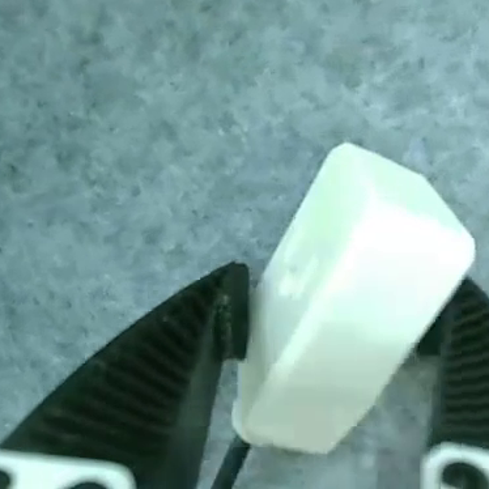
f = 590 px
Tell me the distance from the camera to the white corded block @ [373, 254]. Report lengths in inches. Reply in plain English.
Around 3.6 in.
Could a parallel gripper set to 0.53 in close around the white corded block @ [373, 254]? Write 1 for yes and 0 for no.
0
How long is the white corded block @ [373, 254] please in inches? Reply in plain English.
I'd guess 2.3 in.
